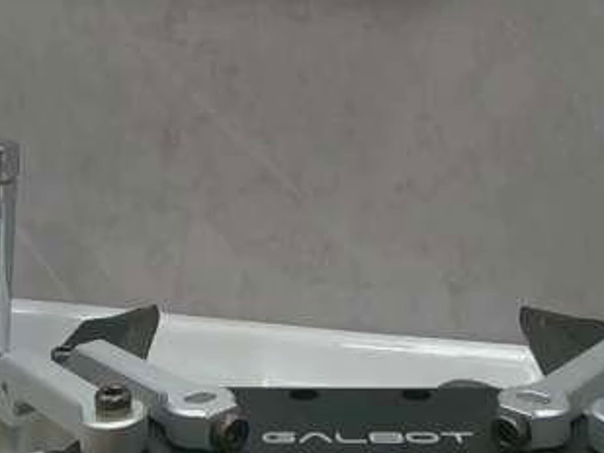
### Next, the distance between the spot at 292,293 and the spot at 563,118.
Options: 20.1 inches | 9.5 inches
9.5 inches

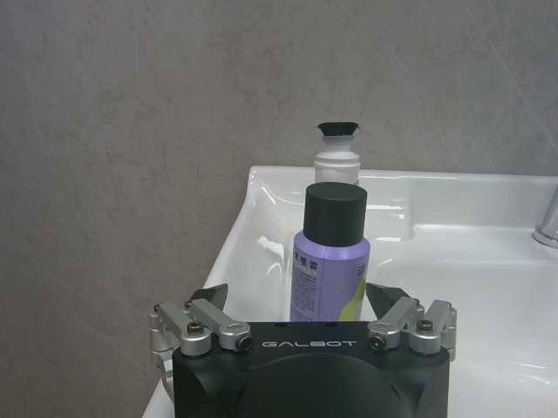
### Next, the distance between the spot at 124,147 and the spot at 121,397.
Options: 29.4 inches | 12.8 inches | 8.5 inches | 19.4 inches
19.4 inches

